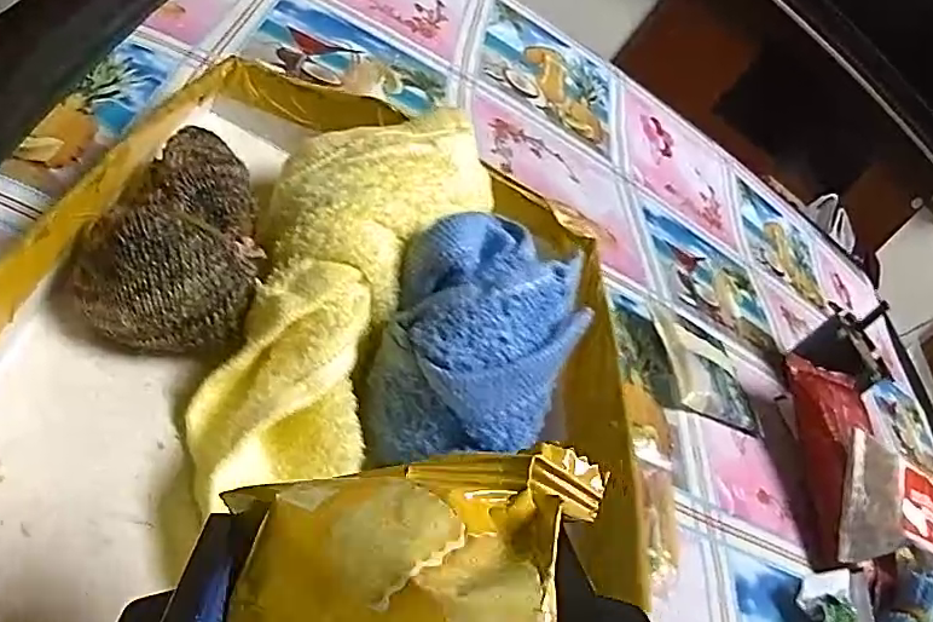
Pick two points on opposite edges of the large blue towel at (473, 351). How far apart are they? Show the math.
True size ≈ 5.3 cm
Edge pixels: (388, 325), (556, 377)
Apparent size = √((556 - 388)² + (377 - 325)²) = 176 px
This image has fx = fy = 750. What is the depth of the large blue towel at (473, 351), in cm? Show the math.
Distance = focal length × true size / apparent size = 750 × 5.3 / 176 = 22.6 cm
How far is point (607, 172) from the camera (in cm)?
51.6
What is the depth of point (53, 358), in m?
0.199
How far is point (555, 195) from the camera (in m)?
0.442
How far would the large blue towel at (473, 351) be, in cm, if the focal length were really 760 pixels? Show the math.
Distance = focal length × true size / apparent size = 760 × 5.3 / 176 = 22.9 cm
